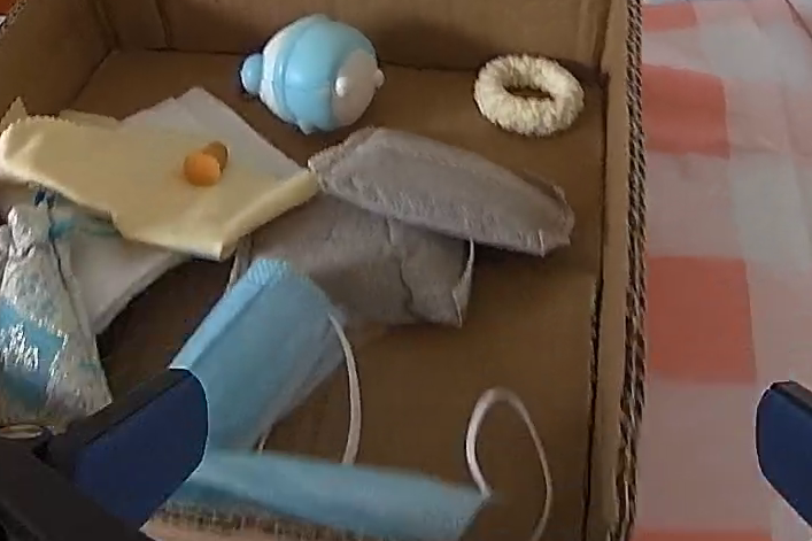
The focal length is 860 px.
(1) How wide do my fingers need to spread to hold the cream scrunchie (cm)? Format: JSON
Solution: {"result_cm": 4.4}
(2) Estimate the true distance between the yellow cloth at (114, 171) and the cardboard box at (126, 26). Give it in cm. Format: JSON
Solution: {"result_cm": 12.6}
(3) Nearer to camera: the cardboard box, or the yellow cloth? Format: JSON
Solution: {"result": "yellow cloth"}
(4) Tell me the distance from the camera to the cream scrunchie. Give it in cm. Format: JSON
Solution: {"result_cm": 34.0}
